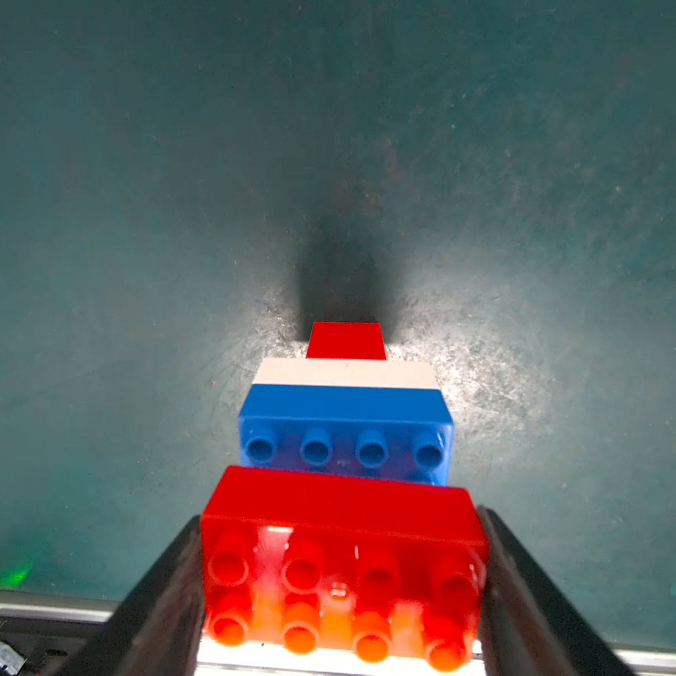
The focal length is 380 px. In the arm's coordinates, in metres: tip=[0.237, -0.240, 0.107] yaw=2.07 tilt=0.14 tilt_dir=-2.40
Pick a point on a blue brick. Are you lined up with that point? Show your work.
Blue brick: pixel (344, 434)
Going straight down, the gripper lands at: (337, 543)
Offset right in the image ≈ 0.001 m
Offset up in the image ≈ 0.017 m
Image right, in the arm's axes = (cos(yaw), sin(yaw)) = (cos(2.07), sin(2.07)) = (-0.479, 0.878)
Image up, in the arm's axes = (-sin(yaw), cos(yaw)) = (-0.878, -0.479)
Move = offset right * image right + offset up * image up = 0.001 * (-0.479, 0.878) + 0.017 * (-0.878, -0.479) = (-0.015, -0.007) m
Goal = tip + move = (0.237, -0.240) + (-0.015, -0.007) = (0.222, -0.247) m
Length of the move = sqrt((-0.015)^2 + (-0.007)^2) = 0.017 m
Lined up (within 0.02 m)? 0.017 < 0.02, so yes
